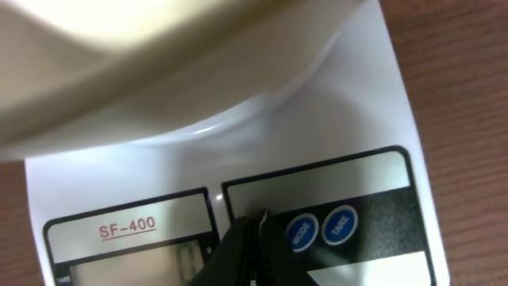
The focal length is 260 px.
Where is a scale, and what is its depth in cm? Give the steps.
Location: (138, 202)
Edge pixels: (32, 224), (418, 140)
Size in the image = sqrt((418 - 32)^2 + (224 - 140)^2) = 395 px
True size: about 14.8 cm
Depth = focal length * true size / size in the image = 260 * 14.8 / 395 = 9.7 cm
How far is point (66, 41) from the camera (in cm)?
10.3
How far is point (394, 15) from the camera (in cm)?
11.4
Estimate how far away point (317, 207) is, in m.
0.092
